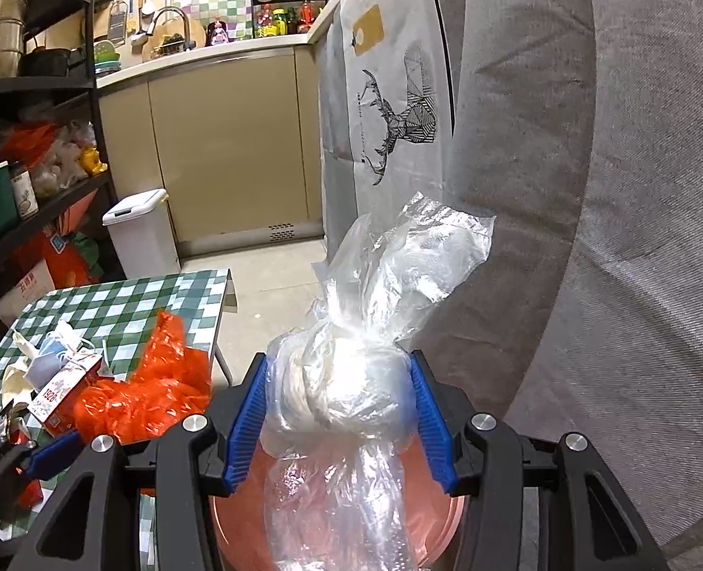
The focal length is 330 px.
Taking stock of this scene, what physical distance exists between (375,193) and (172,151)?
0.920 m

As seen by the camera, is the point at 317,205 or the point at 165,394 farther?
the point at 317,205

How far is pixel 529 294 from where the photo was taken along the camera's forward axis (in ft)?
0.730

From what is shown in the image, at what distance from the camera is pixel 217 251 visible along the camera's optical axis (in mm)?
1283

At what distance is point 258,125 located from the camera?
1.056m

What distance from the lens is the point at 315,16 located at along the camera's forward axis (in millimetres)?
1180

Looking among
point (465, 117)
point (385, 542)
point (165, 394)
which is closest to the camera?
point (385, 542)

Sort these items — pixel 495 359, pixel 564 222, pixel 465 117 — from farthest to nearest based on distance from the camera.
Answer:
pixel 495 359 > pixel 465 117 > pixel 564 222

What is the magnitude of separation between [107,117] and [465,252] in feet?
4.386

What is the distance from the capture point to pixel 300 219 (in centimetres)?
131.0

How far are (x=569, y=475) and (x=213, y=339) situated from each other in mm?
411

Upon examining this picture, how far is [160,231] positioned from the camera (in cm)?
99.3

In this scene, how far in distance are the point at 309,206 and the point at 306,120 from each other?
0.346 meters

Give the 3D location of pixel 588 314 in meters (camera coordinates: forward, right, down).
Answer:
(0.174, 0.156, 0.020)

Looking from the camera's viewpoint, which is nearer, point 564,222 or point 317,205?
point 564,222

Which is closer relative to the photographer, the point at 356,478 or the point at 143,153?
the point at 356,478

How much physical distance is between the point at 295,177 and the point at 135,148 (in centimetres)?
64.4

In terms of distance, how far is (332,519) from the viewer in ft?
0.277

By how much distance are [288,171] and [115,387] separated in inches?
45.52

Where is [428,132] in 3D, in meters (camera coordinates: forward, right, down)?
(0.335, 0.089, -0.172)

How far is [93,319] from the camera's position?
42.1 centimetres

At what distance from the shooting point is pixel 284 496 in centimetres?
8.8

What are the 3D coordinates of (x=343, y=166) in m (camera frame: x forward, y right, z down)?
(0.672, -0.015, -0.254)
